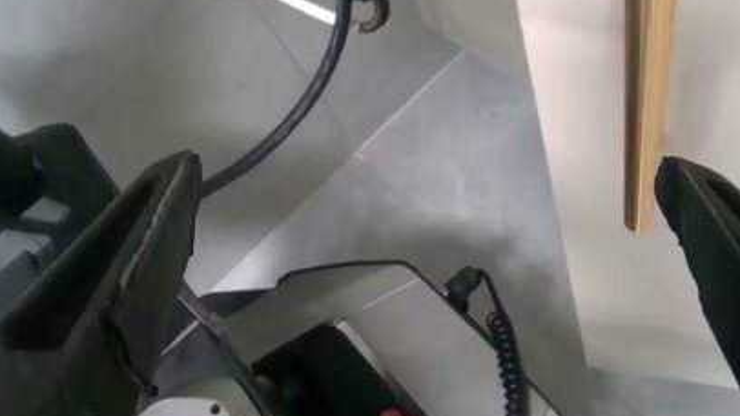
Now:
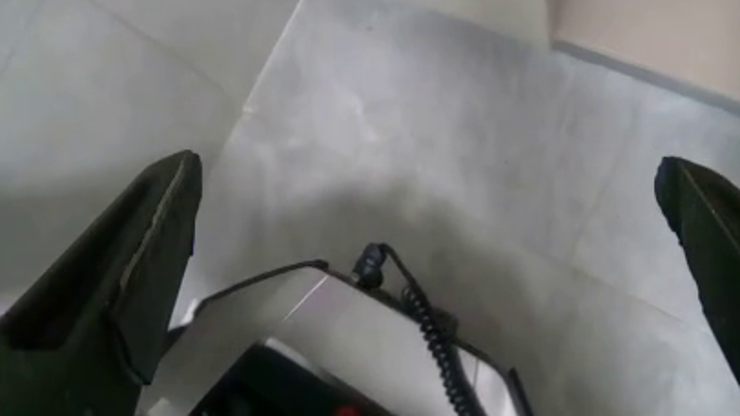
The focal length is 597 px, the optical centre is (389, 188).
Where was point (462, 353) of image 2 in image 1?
[533, 395]
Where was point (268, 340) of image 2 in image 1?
[340, 323]
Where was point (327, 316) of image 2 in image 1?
[404, 318]
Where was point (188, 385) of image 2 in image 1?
[256, 339]
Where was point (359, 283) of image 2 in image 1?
[448, 298]
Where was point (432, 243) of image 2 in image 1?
[524, 300]
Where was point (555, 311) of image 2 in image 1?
[635, 408]
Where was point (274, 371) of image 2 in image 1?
[336, 354]
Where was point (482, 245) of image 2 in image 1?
[574, 317]
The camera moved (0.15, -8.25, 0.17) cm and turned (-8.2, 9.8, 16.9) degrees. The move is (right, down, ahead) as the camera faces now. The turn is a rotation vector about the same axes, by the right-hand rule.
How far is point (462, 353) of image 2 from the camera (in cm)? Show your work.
In image 1: (533, 395)
Lens distortion: small
Without the rotation = (533, 395) rotated by (8.2, -9.8, -16.9) degrees = (465, 267)
Disparity in y = 267 - 353 = -86 px
Pixels from centre = 267 - 188 = 79 px
Depth = (focal length * move down - pixels from centre * move ahead) / disparity = (597 * (-8.25) - 79 * 0.17) / (-86) = (-4925.25 - 13.43) / (-86) = -4938.68 / (-86) = 57.4 cm
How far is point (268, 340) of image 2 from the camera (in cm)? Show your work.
In image 1: (340, 323)
Lens distortion: small
Without the rotation = (340, 323) rotated by (8.2, -9.8, -16.9) degrees = (268, 262)
Disparity in y = 262 - 340 = -78 px
Pixels from centre = 262 - 188 = 74 px
Depth = (focal length * move down - pixels from centre * move ahead) / disparity = (597 * (-8.25) - 74 * 0.17) / (-78) = (-4925.25 - 12.58) / (-78) = -4937.83 / (-78) = 63.3 cm
